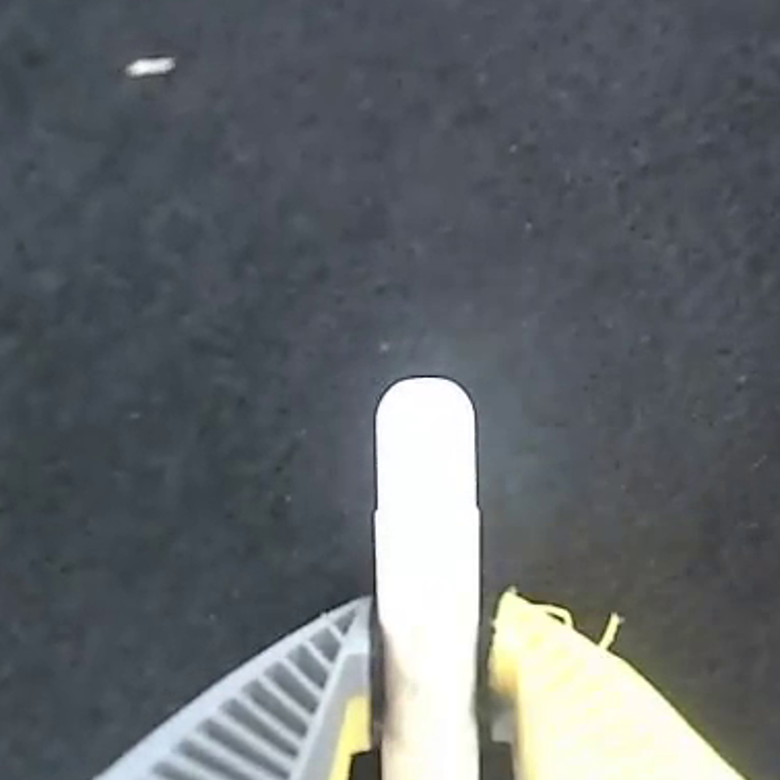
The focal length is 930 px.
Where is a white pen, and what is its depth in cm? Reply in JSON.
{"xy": [426, 554], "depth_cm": 13.3}
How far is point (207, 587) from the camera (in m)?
0.14
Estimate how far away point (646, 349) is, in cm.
13.8
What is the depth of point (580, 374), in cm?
13.8
